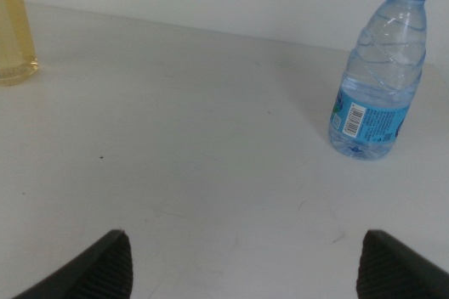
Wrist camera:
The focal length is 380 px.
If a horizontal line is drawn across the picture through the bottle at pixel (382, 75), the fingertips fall below it.
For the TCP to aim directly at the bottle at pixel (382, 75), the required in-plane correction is 122 mm to the right and 19 mm up.
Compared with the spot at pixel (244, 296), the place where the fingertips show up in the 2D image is higher.
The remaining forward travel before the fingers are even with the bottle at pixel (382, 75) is 226 mm.
